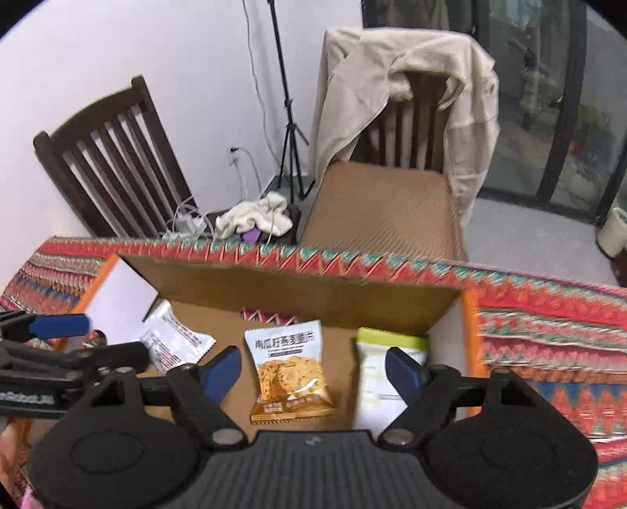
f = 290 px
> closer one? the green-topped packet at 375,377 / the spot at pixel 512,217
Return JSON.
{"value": "green-topped packet at 375,377"}
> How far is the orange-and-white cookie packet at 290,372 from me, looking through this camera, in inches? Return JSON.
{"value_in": 8.6}
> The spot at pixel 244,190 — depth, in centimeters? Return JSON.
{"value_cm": 138.4}
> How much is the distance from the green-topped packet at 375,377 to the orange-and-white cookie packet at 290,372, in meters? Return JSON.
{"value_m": 0.065}
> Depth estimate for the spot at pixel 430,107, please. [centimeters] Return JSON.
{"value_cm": 67.7}
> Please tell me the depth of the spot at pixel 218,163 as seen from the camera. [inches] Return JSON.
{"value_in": 44.0}
